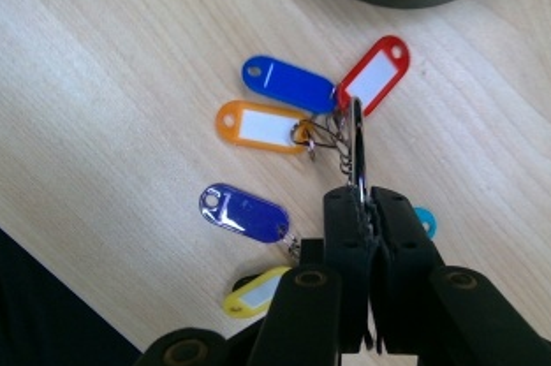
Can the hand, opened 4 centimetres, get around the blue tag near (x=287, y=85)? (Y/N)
Y
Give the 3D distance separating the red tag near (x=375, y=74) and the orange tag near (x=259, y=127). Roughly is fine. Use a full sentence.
The real-world distance between the red tag near (x=375, y=74) and the orange tag near (x=259, y=127) is approximately 6 centimetres.
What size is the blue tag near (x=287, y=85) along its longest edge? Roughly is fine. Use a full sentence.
Based on the photo, the length of the blue tag near (x=287, y=85) is estimated at 5 centimetres.
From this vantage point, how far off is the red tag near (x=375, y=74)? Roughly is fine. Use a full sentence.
The distance between the lens and the red tag near (x=375, y=74) is 19 centimetres.
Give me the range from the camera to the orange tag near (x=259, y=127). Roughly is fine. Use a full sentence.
The range from the camera to the orange tag near (x=259, y=127) is 19 centimetres.
